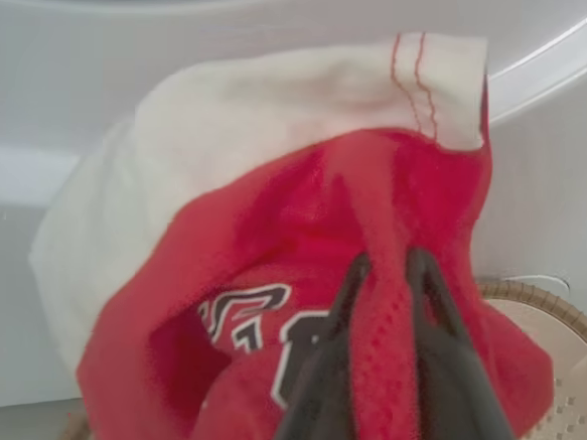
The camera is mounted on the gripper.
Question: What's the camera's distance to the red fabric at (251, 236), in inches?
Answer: 4.0in.

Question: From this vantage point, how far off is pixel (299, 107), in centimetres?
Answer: 10.1cm.

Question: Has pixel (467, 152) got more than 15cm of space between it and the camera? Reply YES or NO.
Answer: NO.

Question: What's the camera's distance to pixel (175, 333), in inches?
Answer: 4.2in.

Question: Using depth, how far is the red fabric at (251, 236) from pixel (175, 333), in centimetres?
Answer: 2.6cm.

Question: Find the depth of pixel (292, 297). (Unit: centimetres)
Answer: 9.7cm.

